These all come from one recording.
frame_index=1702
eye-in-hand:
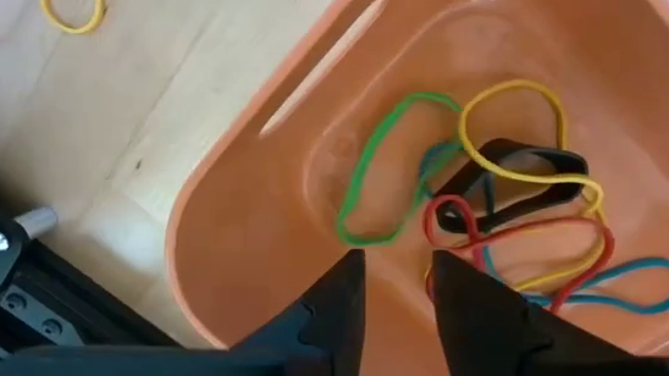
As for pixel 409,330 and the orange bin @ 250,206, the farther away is pixel 409,330.
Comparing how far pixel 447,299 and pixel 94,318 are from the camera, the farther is pixel 94,318.
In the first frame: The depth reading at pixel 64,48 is 0.174 metres.
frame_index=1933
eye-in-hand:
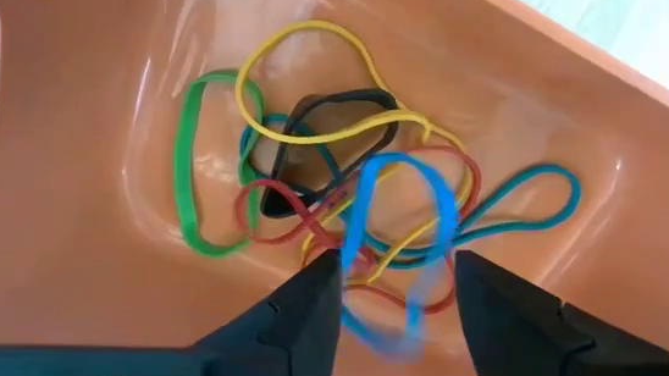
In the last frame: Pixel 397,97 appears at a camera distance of 0.138 metres.
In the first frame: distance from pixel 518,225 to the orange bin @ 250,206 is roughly 0.112 metres
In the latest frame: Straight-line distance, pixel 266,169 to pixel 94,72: 0.062 metres.
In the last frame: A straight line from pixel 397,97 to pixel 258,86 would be 0.049 metres long.
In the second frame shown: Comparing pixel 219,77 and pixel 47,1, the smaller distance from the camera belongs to pixel 47,1.
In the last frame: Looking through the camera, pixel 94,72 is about 0.119 metres away.
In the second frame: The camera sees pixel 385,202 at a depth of 0.155 metres.
